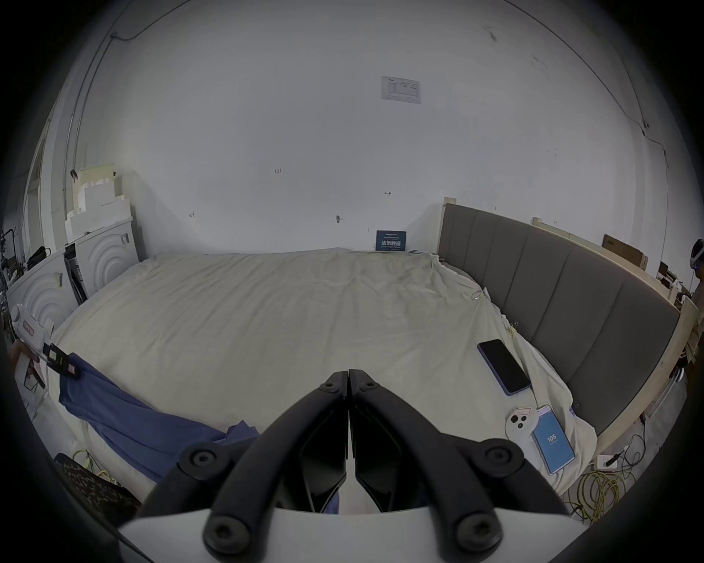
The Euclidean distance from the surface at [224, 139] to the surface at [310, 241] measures 85 centimeters.
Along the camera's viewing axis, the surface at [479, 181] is 103 centimeters out.
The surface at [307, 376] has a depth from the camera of 39 centimeters.
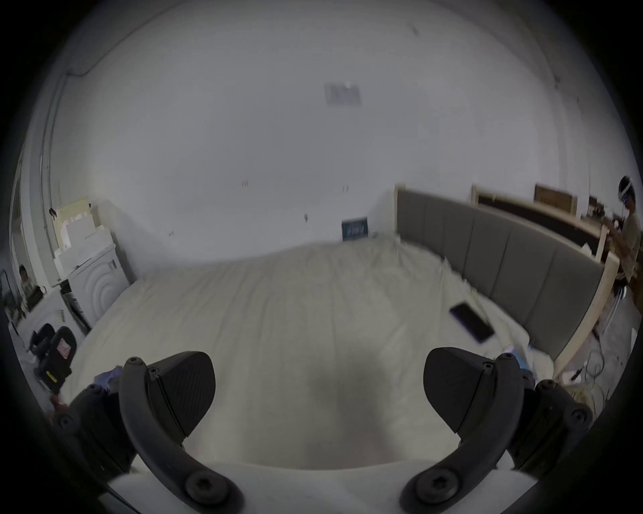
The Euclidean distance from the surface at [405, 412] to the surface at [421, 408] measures 4 centimeters.
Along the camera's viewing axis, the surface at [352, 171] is 109 centimeters out.
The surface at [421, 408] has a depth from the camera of 28 centimeters.
